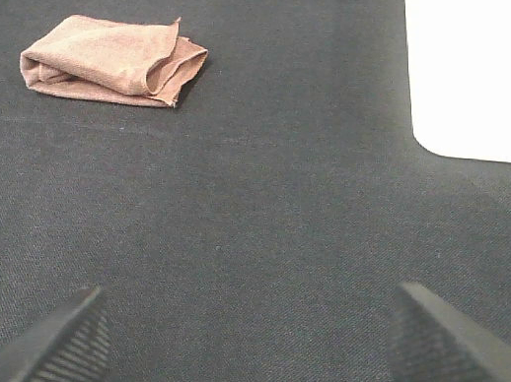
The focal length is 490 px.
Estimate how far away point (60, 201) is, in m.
0.452
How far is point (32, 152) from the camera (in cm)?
49.2
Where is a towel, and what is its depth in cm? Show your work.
Position in the image: (91, 58)
Endpoints: (20, 57), (201, 64)
Size in the image = sqrt((201 - 20)^2 + (64 - 57)^2) = 181 px
Physical size: about 19.0 cm
Depth = focal length * physical size / size in the image = 490 * 19.0 / 181 = 51.4 cm
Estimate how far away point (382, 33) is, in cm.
60.2
